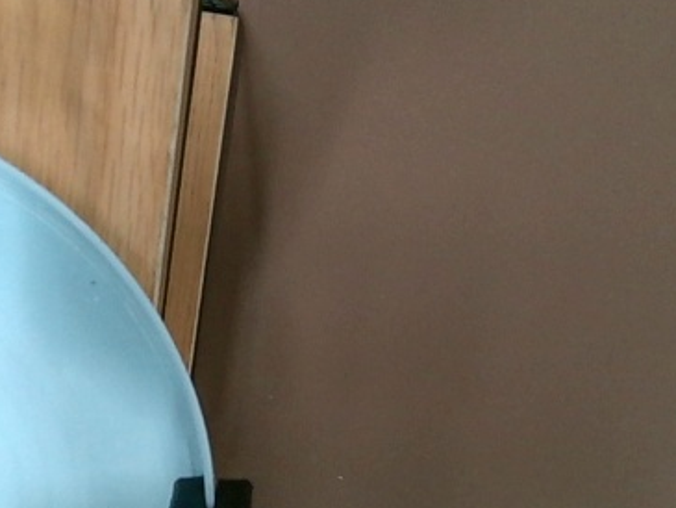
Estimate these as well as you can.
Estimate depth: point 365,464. 359mm
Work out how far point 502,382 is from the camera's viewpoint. 352mm
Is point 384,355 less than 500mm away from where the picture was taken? Yes
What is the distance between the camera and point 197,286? 311mm
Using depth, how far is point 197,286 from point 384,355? 95mm
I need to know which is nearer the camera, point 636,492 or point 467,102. Point 467,102
